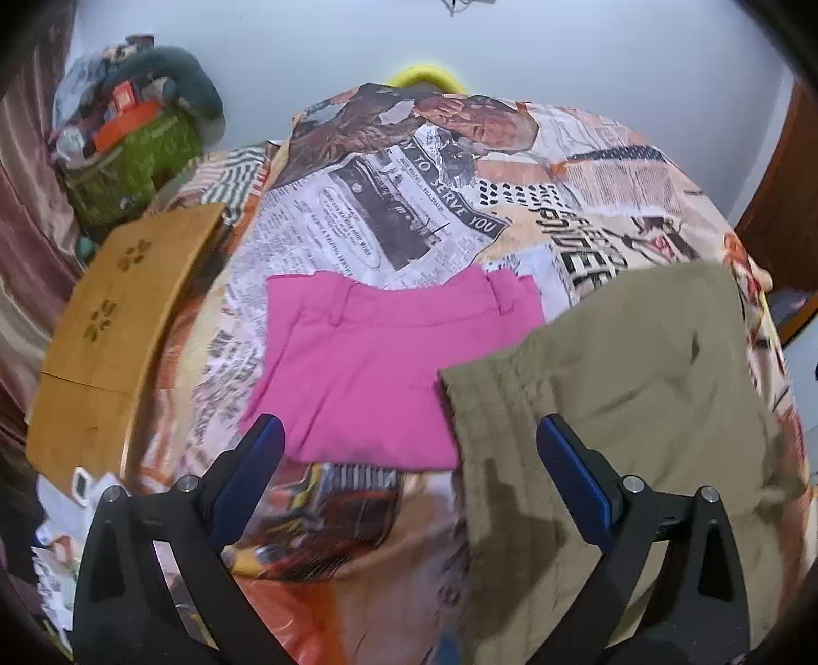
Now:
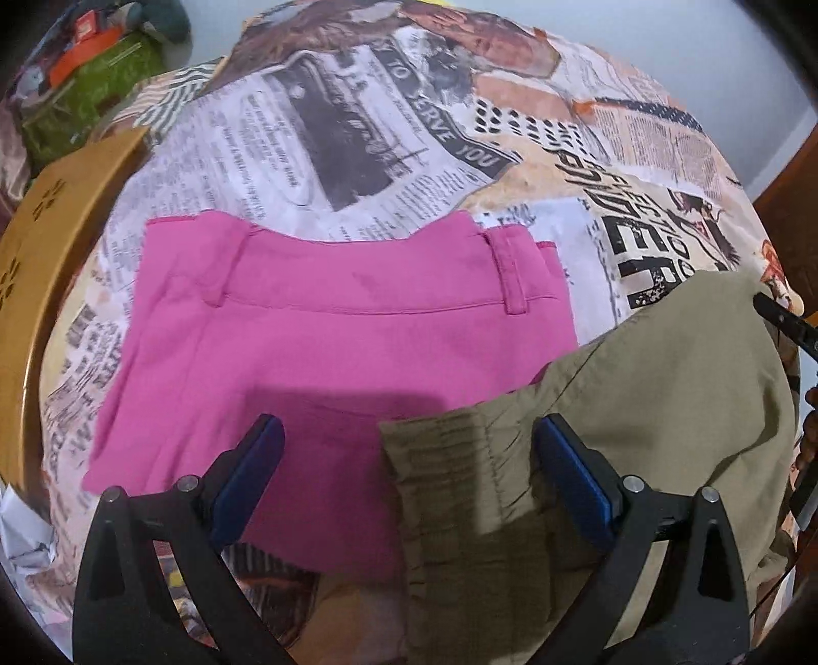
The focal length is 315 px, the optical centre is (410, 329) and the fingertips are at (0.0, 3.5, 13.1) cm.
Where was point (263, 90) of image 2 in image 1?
[332, 186]
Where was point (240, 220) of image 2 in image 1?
[344, 277]
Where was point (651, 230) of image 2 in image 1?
[595, 254]
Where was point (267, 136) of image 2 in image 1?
[344, 221]
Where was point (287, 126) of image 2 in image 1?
[356, 214]
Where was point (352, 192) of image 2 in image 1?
[405, 257]
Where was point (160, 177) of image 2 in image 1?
[268, 247]
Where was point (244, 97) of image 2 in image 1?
[320, 191]
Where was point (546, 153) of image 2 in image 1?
[530, 213]
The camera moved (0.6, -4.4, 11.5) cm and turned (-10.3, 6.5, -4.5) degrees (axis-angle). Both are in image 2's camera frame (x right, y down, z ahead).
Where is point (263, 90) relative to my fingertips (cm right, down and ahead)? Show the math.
In image 1: (332, 186)
Lens distortion: too large to triangulate
Estimated depth: about 18.3 cm
Right of the camera: about -12.2 cm
Down from the camera: about -19.8 cm
From the fingertips = (right, down, depth) - fingertips = (-12.2, -19.8, 18.3) - (0.0, 3.5, 13.1) = (-12.2, -23.3, 5.2) cm
Is that point where the fingertips would close? no
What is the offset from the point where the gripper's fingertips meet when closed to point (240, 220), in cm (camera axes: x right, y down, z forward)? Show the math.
In image 1: (344, 277)
Lens distortion: too large to triangulate
Estimated depth: about 14.8 cm
Right of the camera: about -9.4 cm
Down from the camera: about -6.0 cm
From the fingertips = (right, down, depth) - fingertips = (-9.4, -6.0, 14.8) - (0.0, 3.5, 13.1) = (-9.4, -9.5, 1.7) cm
Is that point where the fingertips would close? no
